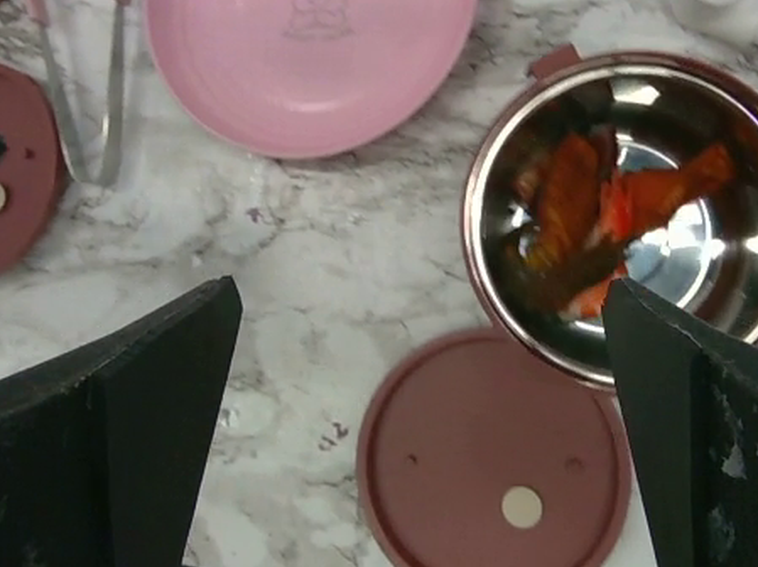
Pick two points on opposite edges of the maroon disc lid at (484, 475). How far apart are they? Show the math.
Real size ≈ 14.3 cm
Opposite edges: (370, 405), (609, 552)
Size in the image = √((609 - 370)² + (552 - 405)²) = 281 px
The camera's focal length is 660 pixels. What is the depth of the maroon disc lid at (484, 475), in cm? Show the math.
Depth = focal length × real size / size in the image = 660 × 14.3 / 281 = 33.6 cm
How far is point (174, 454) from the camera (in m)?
0.115
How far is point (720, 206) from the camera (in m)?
0.338
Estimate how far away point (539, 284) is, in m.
0.322
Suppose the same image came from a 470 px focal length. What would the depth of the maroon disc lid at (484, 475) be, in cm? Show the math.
Depth = focal length × real size / size in the image = 470 × 14.3 / 281 = 23.9 cm
